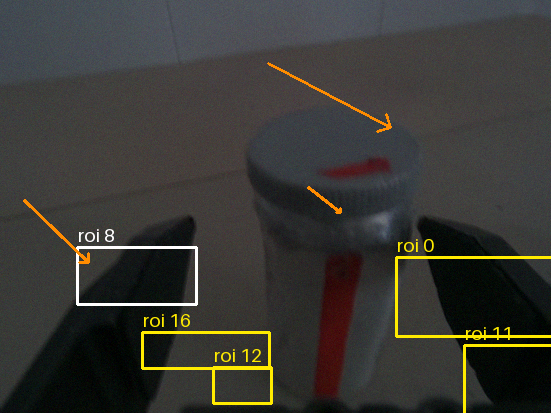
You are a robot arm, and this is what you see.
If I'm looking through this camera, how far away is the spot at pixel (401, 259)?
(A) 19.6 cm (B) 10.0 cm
(B)

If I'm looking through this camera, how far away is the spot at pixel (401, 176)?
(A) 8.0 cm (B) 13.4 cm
(A)

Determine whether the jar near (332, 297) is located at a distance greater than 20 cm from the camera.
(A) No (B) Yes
(A)

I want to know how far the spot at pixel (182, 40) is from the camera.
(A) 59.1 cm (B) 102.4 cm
(A)

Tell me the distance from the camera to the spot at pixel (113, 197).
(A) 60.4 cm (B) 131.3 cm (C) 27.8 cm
(C)

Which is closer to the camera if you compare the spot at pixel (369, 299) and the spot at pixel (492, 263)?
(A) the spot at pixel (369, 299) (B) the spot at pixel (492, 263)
(B)

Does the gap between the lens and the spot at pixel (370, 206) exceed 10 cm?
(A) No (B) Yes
(A)

